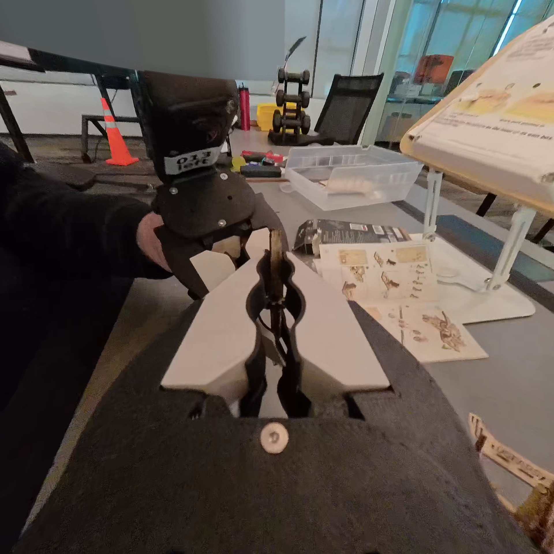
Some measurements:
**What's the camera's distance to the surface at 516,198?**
Depth: 0.23 m.

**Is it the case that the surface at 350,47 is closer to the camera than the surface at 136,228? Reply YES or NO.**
NO

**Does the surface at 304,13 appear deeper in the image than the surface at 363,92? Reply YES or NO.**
YES

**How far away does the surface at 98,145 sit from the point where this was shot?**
Looks like 3.46 m.

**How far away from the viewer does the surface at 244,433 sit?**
Around 0.05 m.

